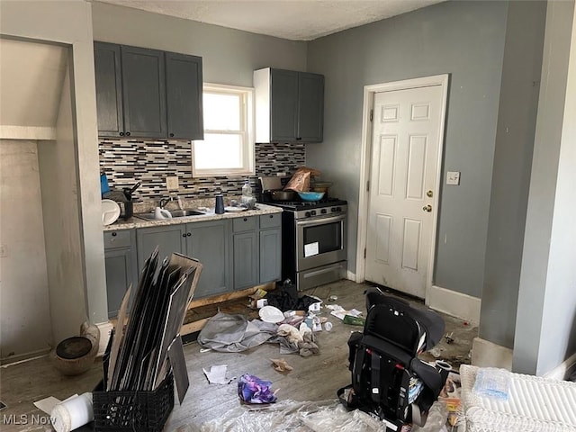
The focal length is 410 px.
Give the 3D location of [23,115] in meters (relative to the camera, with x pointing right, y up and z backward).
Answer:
(-1.90, 0.72, -2.99)

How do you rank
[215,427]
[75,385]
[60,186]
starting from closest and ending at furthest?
[215,427] < [75,385] < [60,186]

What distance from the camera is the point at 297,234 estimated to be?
4246mm

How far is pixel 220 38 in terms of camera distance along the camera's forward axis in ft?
14.1

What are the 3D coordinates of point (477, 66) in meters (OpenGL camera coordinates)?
(1.58, 1.25, -3.46)

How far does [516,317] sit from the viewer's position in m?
2.45

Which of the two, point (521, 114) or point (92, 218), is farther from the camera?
point (92, 218)

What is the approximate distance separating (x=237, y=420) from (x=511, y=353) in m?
1.67

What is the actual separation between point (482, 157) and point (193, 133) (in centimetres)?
258

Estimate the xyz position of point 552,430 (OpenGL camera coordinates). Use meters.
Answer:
(1.12, -0.91, -1.76)

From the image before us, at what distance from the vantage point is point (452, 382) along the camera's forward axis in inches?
103

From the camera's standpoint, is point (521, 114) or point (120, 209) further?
point (120, 209)

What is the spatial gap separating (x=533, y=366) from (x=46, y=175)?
370cm

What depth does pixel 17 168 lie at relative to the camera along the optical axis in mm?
3352

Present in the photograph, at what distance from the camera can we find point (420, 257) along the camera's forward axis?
13.4 ft

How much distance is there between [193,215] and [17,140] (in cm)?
154

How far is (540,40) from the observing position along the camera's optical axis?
2223mm

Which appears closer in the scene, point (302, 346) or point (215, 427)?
point (215, 427)

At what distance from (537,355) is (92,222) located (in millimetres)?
2957

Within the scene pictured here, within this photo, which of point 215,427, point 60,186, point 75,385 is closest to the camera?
point 215,427

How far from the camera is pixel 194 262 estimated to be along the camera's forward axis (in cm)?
227

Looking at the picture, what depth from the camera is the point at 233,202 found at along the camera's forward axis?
445 cm

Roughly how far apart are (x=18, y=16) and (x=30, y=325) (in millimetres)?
2513
